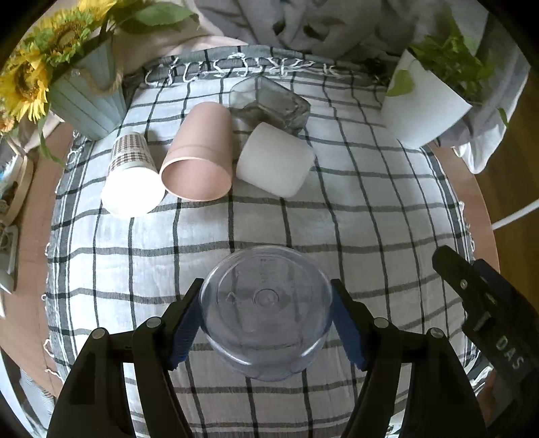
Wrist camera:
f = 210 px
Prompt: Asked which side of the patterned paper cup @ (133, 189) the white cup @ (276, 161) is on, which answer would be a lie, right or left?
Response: left

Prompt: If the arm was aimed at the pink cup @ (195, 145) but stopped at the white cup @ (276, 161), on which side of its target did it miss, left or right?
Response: right

